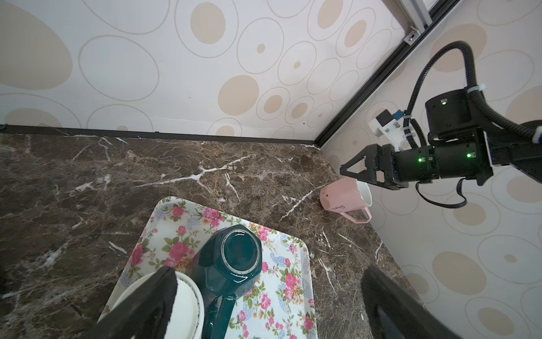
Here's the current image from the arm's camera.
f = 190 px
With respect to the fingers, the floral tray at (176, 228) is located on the left.
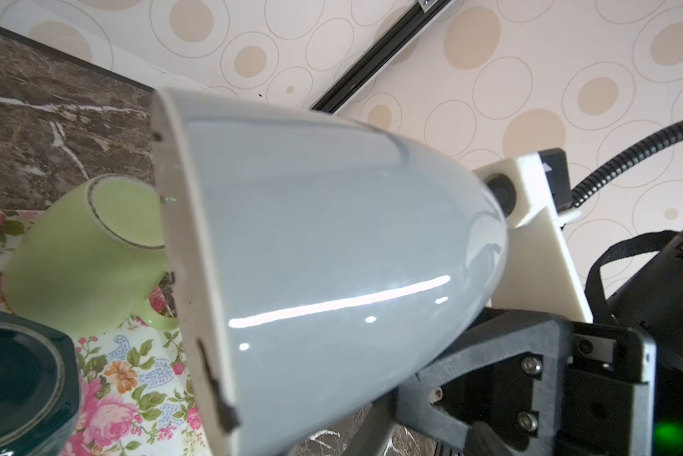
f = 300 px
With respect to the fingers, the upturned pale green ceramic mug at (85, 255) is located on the left.
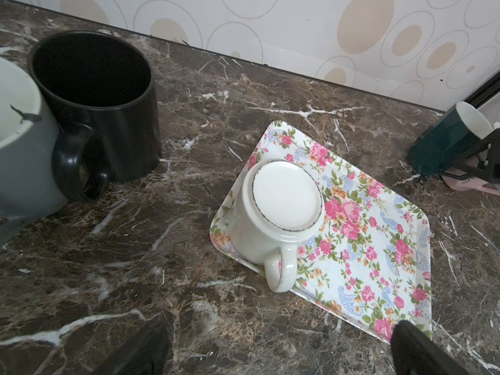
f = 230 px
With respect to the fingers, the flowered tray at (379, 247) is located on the right.
